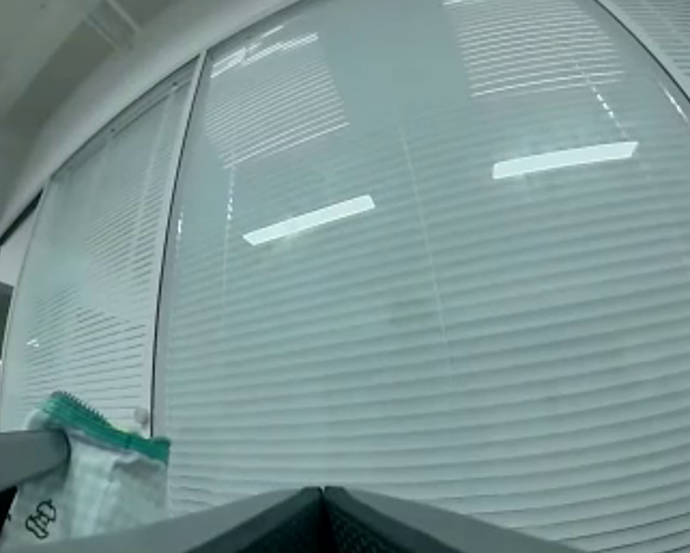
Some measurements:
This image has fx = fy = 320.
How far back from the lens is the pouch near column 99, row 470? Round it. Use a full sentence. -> The distance from the camera to the pouch near column 99, row 470 is 15 centimetres.
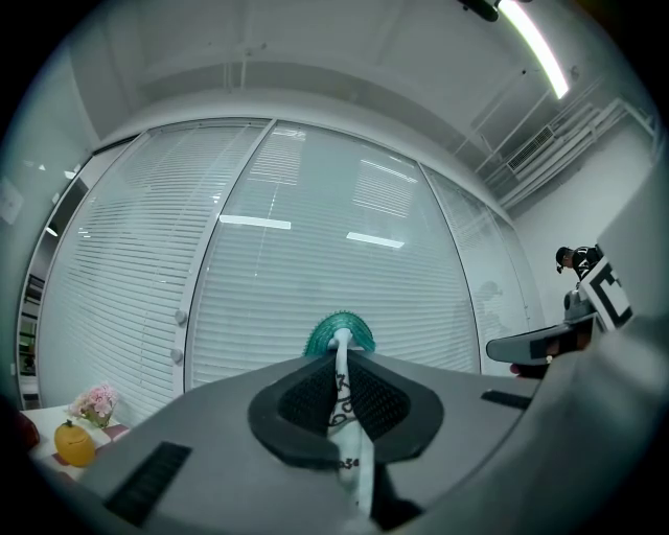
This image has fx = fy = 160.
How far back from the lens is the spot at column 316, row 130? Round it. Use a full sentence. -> The distance from the camera to the spot at column 316, row 130 is 82 centimetres.
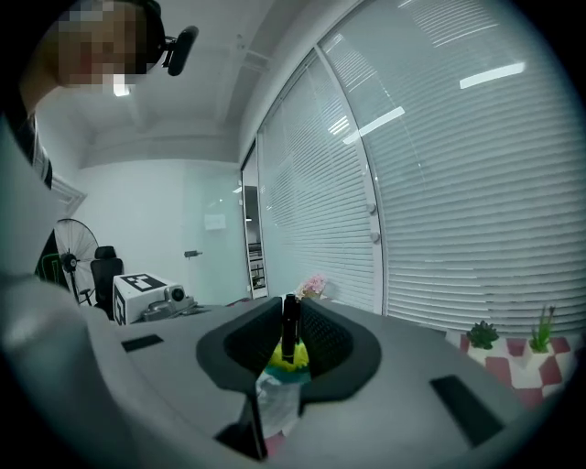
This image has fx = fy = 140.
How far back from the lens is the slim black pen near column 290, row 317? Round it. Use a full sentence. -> The distance from the camera to the slim black pen near column 290, row 317 is 10 centimetres.
